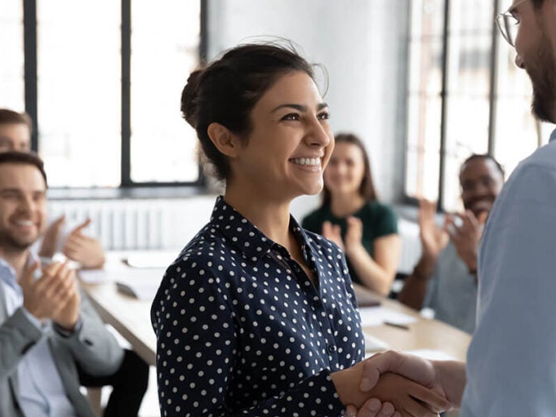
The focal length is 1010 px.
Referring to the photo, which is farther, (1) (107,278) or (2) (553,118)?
(1) (107,278)

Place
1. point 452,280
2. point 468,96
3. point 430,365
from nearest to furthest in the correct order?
point 430,365 → point 452,280 → point 468,96

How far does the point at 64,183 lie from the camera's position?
879 cm

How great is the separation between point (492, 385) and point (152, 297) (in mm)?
2832

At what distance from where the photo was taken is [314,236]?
6.08 ft

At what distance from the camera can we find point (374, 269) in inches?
167

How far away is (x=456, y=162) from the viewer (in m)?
7.81

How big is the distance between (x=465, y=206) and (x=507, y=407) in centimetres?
301

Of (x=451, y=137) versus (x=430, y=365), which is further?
(x=451, y=137)

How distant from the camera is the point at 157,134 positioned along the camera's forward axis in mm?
8960

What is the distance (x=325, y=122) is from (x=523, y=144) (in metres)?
5.56

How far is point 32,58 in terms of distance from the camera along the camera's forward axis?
28.2 ft

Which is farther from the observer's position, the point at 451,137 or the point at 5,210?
the point at 451,137

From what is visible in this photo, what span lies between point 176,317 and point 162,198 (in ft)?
23.3

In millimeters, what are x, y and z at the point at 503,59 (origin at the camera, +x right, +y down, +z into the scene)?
(1653, -1091, 7336)

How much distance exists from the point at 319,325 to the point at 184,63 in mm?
7567

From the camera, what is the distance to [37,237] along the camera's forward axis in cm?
309

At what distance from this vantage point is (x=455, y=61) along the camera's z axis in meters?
7.93

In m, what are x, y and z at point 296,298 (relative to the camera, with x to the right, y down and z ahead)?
(0.03, 0.15, 1.63)

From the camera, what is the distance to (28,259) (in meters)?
3.12

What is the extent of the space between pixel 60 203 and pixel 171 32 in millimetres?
1840

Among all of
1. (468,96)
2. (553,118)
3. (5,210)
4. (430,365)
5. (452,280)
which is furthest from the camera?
(468,96)

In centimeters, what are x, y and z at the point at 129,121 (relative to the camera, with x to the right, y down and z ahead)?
(-130, -76, 887)
